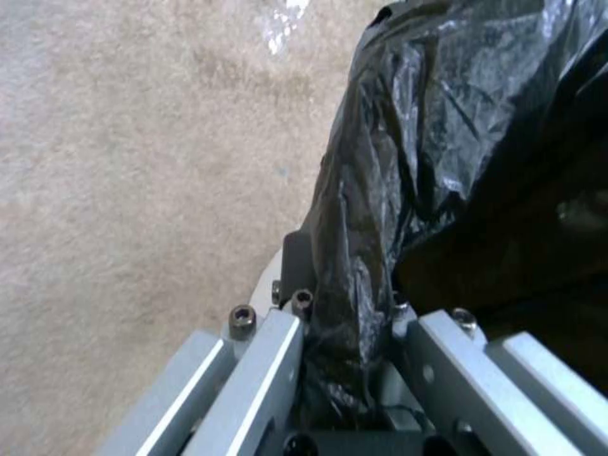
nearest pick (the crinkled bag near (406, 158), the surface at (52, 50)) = The crinkled bag near (406, 158).
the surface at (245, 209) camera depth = 319 mm.
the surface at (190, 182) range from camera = 304 mm.
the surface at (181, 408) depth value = 76 mm.
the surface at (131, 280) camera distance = 277 mm.
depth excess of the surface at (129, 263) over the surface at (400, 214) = 158 mm.
